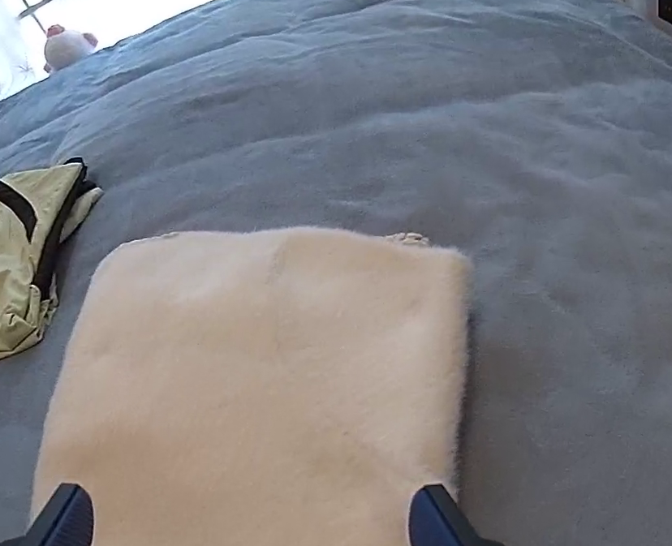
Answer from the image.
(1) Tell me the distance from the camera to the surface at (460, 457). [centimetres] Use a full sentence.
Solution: The scene depth at the surface at (460, 457) is 27 centimetres.
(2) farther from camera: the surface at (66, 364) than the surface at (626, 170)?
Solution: no
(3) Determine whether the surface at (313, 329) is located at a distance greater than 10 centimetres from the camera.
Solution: yes
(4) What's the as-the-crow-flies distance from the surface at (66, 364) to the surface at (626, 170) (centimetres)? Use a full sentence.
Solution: Measured point to point, the surface at (66, 364) and the surface at (626, 170) are 49 centimetres apart.
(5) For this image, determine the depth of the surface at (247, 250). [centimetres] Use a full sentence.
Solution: From the lens, the surface at (247, 250) is about 37 centimetres away.
